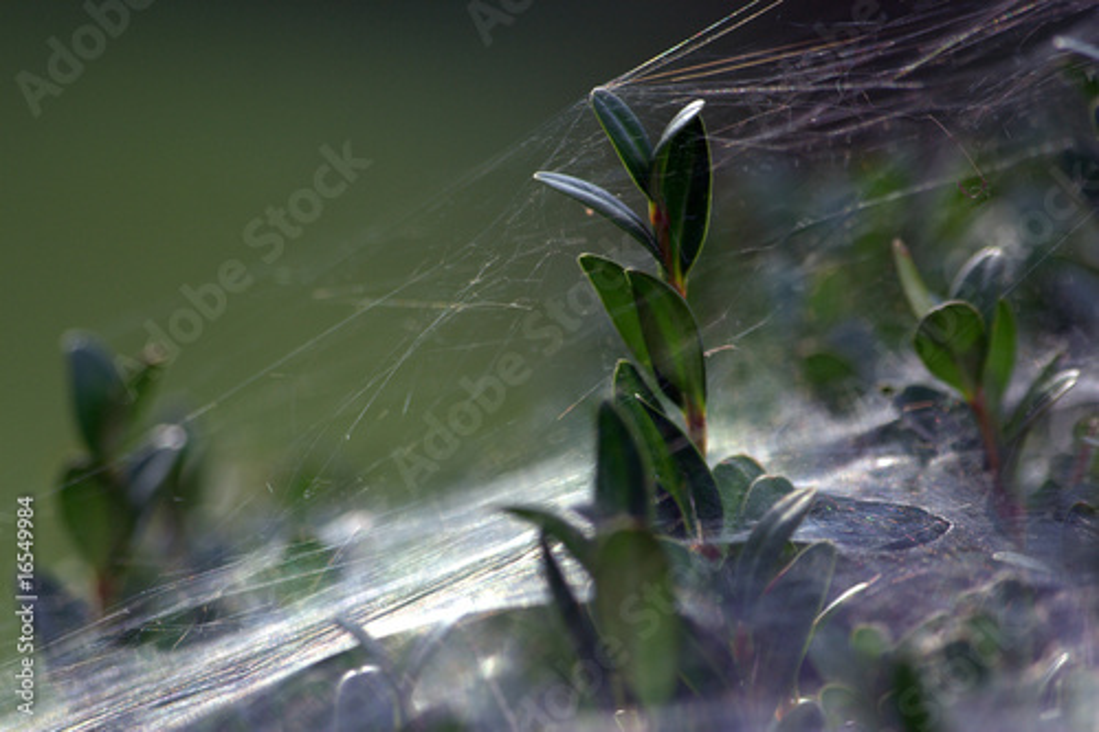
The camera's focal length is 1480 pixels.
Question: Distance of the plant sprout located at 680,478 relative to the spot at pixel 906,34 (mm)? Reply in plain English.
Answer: Measured in 3D, the distance from the spot at pixel 906,34 to the plant sprout located at 680,478 is 119 mm.

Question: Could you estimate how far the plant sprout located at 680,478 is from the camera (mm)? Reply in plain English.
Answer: From the lens, the plant sprout located at 680,478 is about 171 mm away.

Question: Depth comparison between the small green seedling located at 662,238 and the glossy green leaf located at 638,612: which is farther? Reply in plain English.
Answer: Of the pair the small green seedling located at 662,238 and the glossy green leaf located at 638,612, the one farther out is the small green seedling.

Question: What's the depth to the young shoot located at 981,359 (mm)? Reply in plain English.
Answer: The young shoot located at 981,359 sits 196 mm from the camera.

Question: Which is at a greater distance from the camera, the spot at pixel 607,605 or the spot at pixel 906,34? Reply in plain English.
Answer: For the spot at pixel 607,605 versus the spot at pixel 906,34, the deeper object is the spot at pixel 906,34.

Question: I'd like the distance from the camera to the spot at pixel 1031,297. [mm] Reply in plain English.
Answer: The estimated depth of the spot at pixel 1031,297 from the camera is 232 mm.

